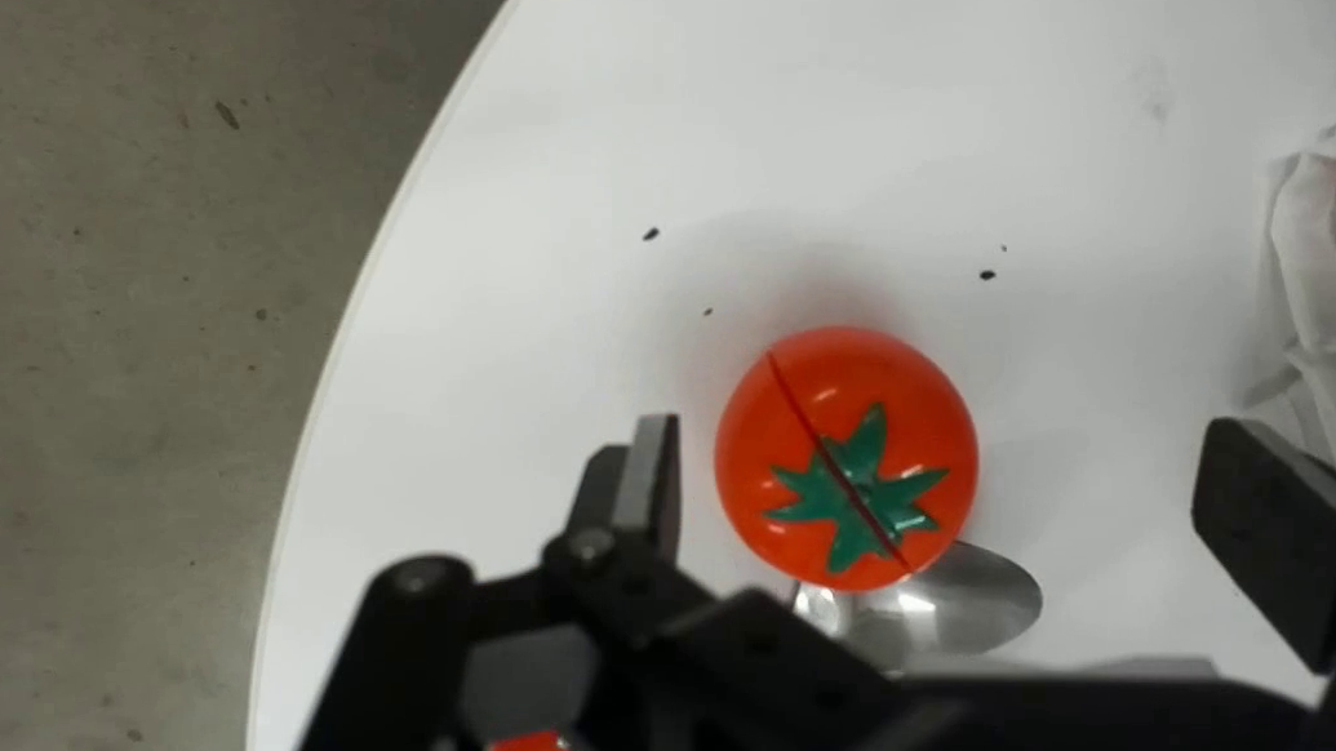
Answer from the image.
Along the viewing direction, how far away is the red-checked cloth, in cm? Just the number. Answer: 22.0
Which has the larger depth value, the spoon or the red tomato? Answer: spoon
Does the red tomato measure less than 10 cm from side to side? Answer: Yep.
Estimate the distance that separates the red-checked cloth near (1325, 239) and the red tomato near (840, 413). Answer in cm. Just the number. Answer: 12.5
